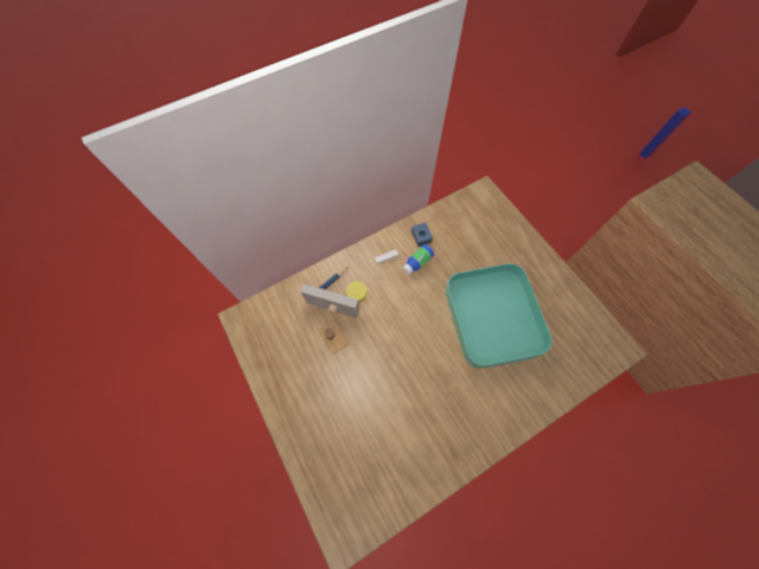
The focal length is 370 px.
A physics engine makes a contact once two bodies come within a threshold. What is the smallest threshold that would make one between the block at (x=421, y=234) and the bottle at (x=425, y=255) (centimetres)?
1.2
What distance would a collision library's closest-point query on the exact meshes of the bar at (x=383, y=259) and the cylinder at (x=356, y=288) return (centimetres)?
8.1
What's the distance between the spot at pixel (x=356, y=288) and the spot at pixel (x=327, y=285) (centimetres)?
8.6
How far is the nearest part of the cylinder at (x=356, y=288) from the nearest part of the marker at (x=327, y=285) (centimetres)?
4.0
